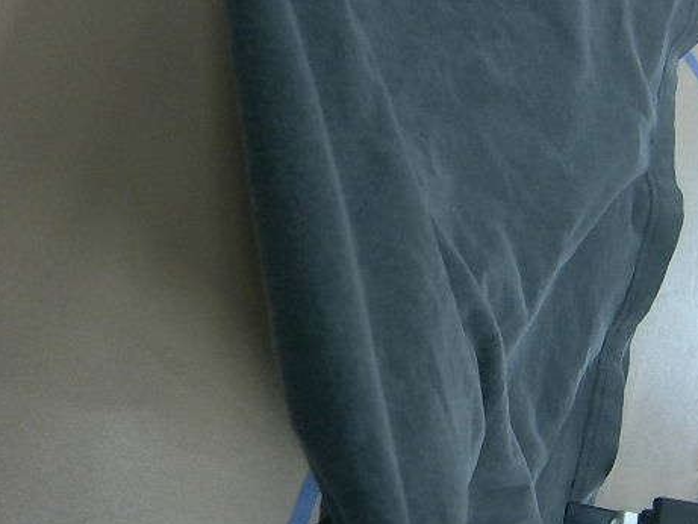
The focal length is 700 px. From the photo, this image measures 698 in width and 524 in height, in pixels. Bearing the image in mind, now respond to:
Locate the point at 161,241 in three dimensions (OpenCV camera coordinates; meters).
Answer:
(-0.064, -0.007, 0.240)

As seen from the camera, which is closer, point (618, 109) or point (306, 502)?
point (306, 502)

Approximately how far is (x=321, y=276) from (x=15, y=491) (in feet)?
0.373

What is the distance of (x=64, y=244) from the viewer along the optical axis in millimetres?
219

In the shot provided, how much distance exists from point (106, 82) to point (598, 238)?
0.290m

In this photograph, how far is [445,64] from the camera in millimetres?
308

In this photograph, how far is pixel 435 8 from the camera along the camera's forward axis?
0.302 metres

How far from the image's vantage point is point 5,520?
21.6 cm

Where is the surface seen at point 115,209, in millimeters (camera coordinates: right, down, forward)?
(-76, -17, 229)

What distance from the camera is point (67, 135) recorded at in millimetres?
217

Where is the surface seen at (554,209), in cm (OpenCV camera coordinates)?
(10.6, -2.7, 36.0)

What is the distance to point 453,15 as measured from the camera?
309mm

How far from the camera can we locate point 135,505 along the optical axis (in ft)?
0.796

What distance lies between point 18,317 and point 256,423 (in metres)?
0.098

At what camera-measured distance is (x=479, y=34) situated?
1.048 ft

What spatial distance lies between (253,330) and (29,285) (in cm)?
8.3

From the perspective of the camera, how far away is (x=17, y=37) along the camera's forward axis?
205mm

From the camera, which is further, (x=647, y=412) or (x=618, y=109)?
(x=647, y=412)

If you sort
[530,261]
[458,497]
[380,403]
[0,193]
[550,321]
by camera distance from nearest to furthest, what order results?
[0,193], [380,403], [458,497], [530,261], [550,321]

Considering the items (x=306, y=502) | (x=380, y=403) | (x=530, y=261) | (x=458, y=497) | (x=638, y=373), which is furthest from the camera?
(x=638, y=373)

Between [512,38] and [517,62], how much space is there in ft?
0.038

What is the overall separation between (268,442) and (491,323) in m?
0.113

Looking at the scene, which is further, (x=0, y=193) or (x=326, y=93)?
(x=326, y=93)
